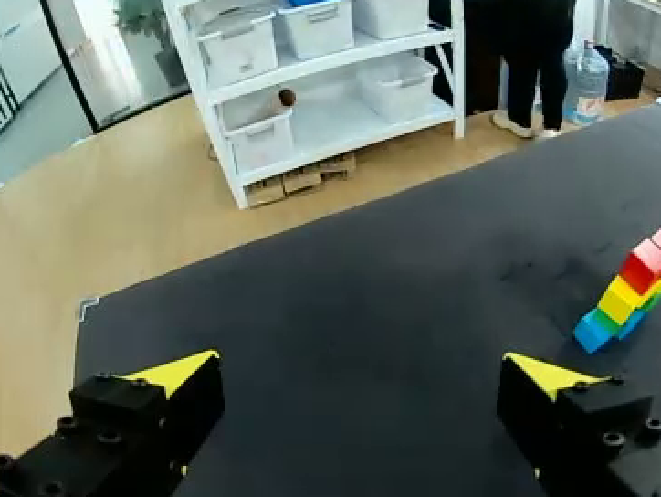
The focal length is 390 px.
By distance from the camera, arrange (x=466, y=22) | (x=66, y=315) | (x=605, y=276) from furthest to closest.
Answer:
(x=466, y=22)
(x=66, y=315)
(x=605, y=276)

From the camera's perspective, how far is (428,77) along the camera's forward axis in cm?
155.0

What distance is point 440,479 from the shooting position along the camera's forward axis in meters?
0.264

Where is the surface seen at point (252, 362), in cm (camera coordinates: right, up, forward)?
(-7.9, -11.5, 37.0)

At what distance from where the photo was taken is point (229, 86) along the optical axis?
1.297m

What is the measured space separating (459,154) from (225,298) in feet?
5.076

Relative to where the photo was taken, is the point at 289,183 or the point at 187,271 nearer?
the point at 187,271

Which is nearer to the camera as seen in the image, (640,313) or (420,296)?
(640,313)

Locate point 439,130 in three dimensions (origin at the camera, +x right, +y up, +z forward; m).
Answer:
(0.557, 0.604, 1.859)

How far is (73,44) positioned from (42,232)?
146.5 cm

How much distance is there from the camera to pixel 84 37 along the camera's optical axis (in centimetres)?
212.7

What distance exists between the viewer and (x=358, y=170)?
1.739 meters

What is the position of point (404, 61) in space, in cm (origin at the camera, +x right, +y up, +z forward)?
(34.1, 88.0, 163.5)

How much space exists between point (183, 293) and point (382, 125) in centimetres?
142.5

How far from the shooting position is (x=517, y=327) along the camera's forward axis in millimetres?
342

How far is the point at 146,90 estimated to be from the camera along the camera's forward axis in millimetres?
2646

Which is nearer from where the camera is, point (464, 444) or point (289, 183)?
point (464, 444)

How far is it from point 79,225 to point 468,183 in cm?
206.4

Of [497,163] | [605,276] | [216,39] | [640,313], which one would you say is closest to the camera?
[640,313]

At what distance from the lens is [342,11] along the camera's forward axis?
1227 mm

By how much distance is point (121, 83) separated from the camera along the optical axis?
8.247 feet

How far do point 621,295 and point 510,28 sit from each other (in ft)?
5.267

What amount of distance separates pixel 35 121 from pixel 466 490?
3.713 m
